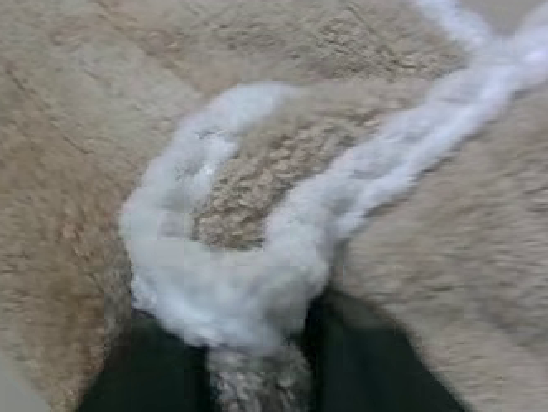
Input: Verify: the spot at (52, 28) has smaller depth from the camera than the spot at (424, 384). Answer in JSON.
Output: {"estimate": false}
Input: Estimate how far from the lens the spot at (330, 27) is. In cm, please. No need to be exact. Answer in JSON.
Output: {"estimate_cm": 11}
Input: How far away does the spot at (320, 101) sit from the point where this was shot in cm? No need to be exact. Answer in JSON.
Output: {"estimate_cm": 10}
Input: How far is the spot at (471, 240) from me, looking through this camera in cm? No need to be exact. Answer in JSON.
Output: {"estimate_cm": 9}
